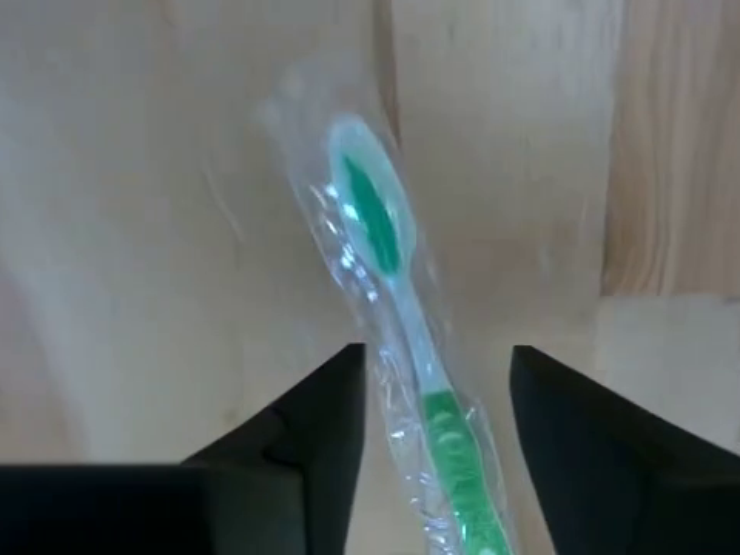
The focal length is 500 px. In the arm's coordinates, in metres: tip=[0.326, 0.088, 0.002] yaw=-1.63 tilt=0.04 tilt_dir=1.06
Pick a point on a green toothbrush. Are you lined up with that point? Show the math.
Green toothbrush: pixel (390, 253)
Where the gripper would land: (437, 340)
Gap right in the image ≈ -0.011 m
Gap up in the image ≈ 0.022 m
Image right, in the arm's axes = (cos(yaw), sin(yaw)) = (cos(-1.63), sin(-1.63)) = (-0.059, -0.998)
Image up, in the arm's axes = (-sin(yaw), cos(yaw)) = (0.998, -0.059)
Move = gap right · image right + gap up · image up = -0.011 · (-0.059, -0.998) + 0.022 · (0.998, -0.059) = (0.023, 0.010) m
Goal = tip + move = (0.326, 0.088) + (0.023, 0.010) = (0.349, 0.098) m
Length of the move = √(0.023² + 0.010²) = 0.025 m
Lined up (within 0.02 m)? 0.025 ≥ 0.02, so no
